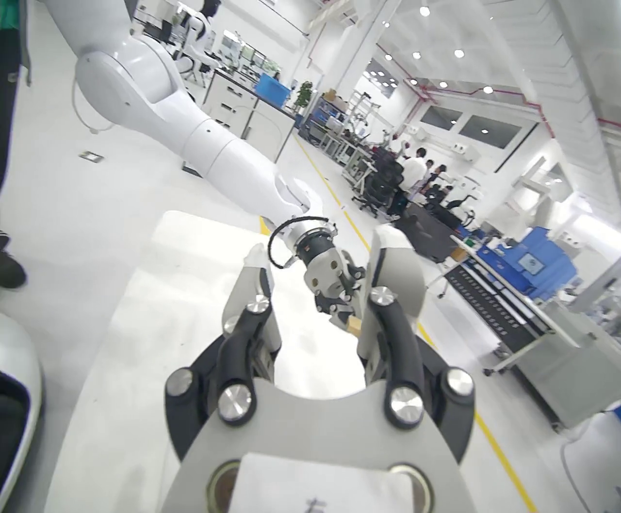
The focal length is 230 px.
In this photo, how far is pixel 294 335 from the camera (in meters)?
0.49

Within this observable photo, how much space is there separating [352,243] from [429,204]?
214.2 cm

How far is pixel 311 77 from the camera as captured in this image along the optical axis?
19.747ft

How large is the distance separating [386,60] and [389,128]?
172.0cm

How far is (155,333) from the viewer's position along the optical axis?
1.162 feet

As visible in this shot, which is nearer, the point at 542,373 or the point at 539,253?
the point at 542,373

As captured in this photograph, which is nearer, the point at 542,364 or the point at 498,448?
the point at 498,448

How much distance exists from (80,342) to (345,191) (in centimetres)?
466.7

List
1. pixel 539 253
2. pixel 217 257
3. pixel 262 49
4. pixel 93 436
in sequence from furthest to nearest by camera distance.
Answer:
1. pixel 262 49
2. pixel 539 253
3. pixel 217 257
4. pixel 93 436

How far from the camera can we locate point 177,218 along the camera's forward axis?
1.930ft

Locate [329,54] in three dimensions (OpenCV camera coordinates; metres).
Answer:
(0.382, -4.988, 5.831)

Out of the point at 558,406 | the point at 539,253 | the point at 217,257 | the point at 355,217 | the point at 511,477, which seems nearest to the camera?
the point at 217,257

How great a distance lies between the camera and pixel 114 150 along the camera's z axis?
1.85m

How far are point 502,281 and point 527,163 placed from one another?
5427mm

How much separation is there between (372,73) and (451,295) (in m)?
6.06

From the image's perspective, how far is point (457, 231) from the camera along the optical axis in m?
4.23

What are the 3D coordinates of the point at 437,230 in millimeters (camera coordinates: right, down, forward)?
(2070, -247, 3862)

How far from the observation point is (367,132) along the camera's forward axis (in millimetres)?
6414

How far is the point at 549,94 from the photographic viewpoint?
358.8 centimetres

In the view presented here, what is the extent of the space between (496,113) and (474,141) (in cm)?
78.4

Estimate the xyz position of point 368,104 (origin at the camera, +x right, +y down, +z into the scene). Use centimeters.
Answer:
(152.0, -391.4, 632.0)

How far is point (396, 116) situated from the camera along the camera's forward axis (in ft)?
21.78
